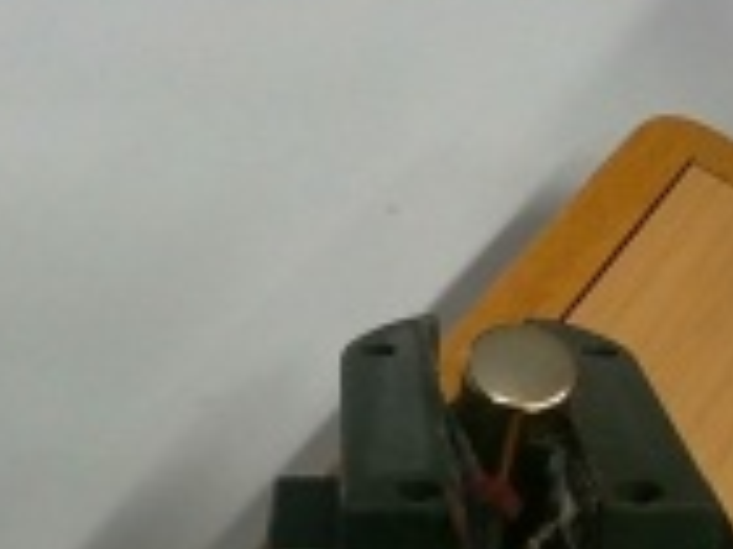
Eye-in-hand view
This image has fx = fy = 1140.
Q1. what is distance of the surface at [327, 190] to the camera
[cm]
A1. 16.6 centimetres

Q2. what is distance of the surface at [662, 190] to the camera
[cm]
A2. 15.4 centimetres

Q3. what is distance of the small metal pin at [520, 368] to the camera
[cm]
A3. 8.9 centimetres

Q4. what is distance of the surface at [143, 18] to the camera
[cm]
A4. 17.9 centimetres

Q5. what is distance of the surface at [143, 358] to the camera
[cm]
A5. 14.3 centimetres

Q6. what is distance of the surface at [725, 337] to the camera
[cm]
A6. 13.5 centimetres

